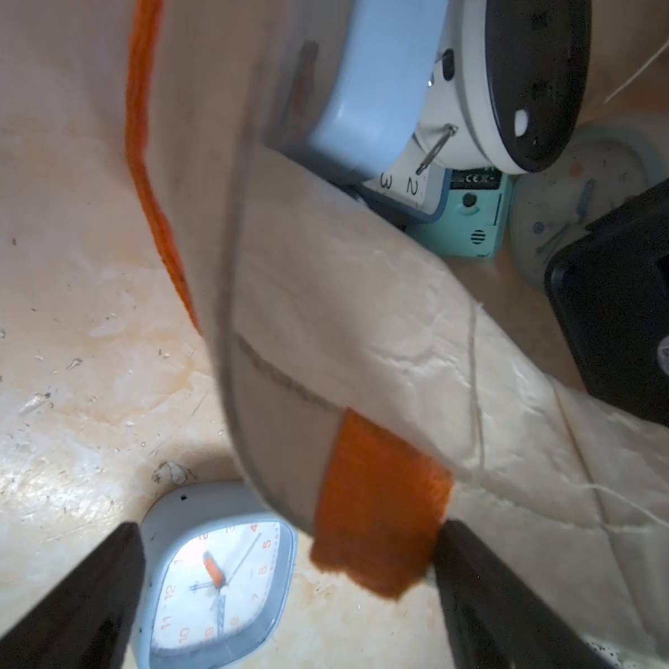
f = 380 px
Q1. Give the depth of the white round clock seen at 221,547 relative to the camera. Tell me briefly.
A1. 0.210 m, roughly.

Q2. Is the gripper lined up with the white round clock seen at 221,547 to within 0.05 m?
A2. no

